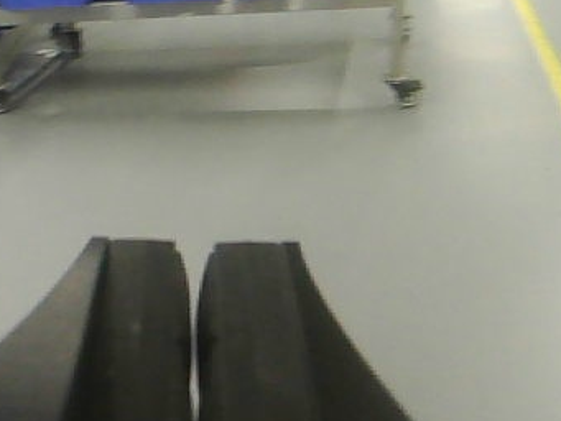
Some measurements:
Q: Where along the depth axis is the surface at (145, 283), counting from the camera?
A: It's about 0.3 ft away.
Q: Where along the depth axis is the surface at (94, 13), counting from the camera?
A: It's about 8.3 ft away.
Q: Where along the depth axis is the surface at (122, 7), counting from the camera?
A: It's about 8.2 ft away.
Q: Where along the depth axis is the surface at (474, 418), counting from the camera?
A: It's about 4.7 ft away.
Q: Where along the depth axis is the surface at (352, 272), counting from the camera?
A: It's about 5.9 ft away.
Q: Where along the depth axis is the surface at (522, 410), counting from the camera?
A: It's about 4.7 ft away.
